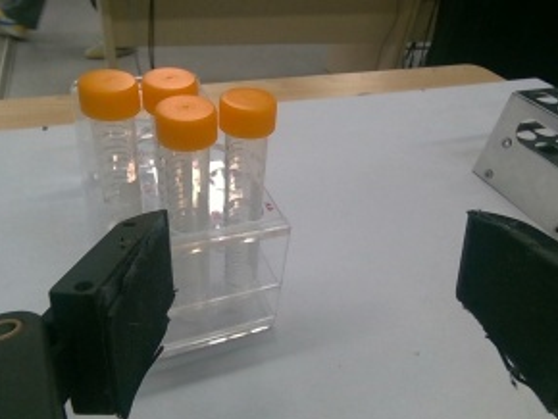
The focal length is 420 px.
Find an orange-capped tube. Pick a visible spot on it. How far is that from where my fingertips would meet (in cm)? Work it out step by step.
Where the fingertips would meet: at (310, 238), depth ≈ 11.2 cm
Orange-capped tube: at (170, 81), depth ≈ 15.3 cm
Ahead = object depth − fingertip depth = 15.3 − 11.2 = 4.1 cm
Right of the fingertips ≈ -4.8 cm
Down from the fingertips ≈ -5.7 cm
Straight-line distance = √(ahead² + right² + down²) = √(4.1² + (-4.8)² + (-5.7)²) = 8.5 cm
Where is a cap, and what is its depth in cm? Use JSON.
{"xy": [247, 102], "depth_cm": 14.6}
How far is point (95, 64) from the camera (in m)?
2.08
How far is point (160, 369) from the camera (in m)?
0.20
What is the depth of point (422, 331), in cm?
23.1
